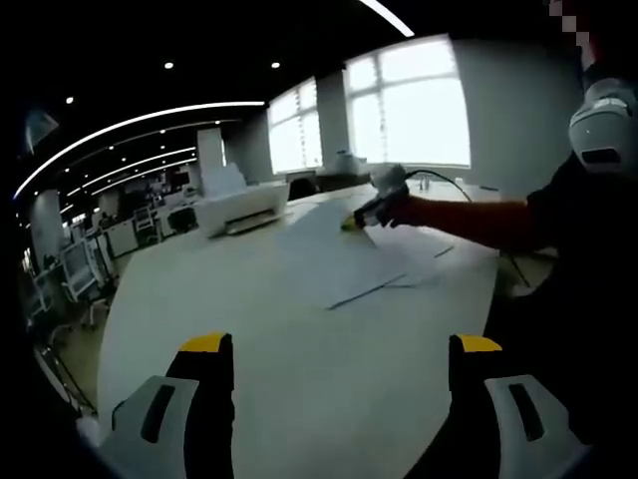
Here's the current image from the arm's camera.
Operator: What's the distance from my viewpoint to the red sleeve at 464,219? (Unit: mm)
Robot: Around 390 millimetres.
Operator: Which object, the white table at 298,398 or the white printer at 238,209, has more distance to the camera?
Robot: The more distant is the white printer.
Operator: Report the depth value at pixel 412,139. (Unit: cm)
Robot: Somewhere near 233.3 centimetres.
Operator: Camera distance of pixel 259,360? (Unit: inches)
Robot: It's 8.9 inches away.
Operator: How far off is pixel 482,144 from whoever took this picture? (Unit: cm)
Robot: 172.0 centimetres from the camera.
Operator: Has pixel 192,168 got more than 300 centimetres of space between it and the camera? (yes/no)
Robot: yes
